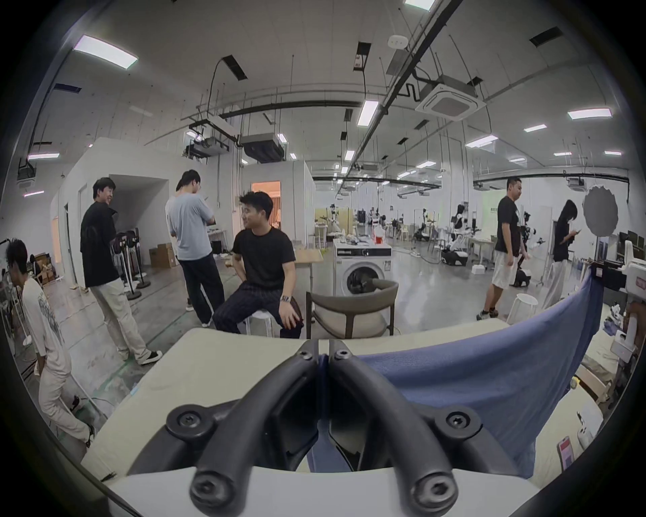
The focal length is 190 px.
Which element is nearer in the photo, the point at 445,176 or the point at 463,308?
the point at 463,308

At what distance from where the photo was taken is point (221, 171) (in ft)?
17.88

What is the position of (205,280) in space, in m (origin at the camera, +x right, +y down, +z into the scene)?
(-1.205, 0.217, 1.707)

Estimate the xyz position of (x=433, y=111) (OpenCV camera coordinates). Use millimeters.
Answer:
(2069, -2791, 2483)

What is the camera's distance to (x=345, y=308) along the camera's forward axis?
1.08 metres

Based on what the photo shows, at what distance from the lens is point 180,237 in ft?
4.98

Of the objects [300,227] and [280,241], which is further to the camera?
[300,227]

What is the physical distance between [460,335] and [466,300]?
6.970 ft

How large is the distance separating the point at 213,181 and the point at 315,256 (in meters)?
5.70

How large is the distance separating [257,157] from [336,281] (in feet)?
17.84

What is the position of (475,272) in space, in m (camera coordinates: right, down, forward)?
(3.501, 0.318, 3.472)

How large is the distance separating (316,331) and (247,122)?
279.01 inches

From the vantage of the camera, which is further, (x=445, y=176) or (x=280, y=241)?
(x=445, y=176)

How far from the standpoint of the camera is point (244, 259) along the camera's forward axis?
1373 millimetres

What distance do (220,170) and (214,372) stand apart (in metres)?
6.68

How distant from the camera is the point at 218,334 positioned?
2.955 feet

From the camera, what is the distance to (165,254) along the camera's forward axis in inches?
153.50

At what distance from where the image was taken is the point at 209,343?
2.662 feet

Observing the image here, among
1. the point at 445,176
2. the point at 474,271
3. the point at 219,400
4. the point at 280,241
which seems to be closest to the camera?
the point at 219,400

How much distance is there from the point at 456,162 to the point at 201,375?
26.920ft

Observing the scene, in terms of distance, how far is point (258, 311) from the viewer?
138.3cm

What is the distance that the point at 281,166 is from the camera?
6157mm

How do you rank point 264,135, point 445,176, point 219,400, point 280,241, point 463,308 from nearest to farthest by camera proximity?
point 219,400 < point 280,241 < point 463,308 < point 264,135 < point 445,176
